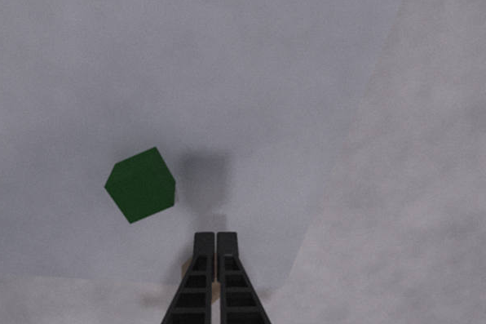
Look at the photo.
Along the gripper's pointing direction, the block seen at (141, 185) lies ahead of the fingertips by 1.2 inches.
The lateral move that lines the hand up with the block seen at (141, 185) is 1.6 inches to the left.
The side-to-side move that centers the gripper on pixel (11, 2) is 4.0 inches to the left.
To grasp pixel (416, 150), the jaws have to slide right.
